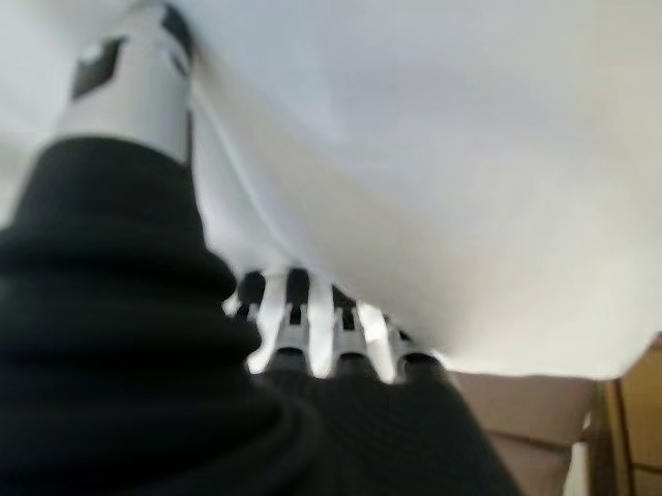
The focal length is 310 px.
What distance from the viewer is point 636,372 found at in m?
0.332

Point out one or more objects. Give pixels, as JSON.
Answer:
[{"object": "sheet", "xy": [434, 176]}]
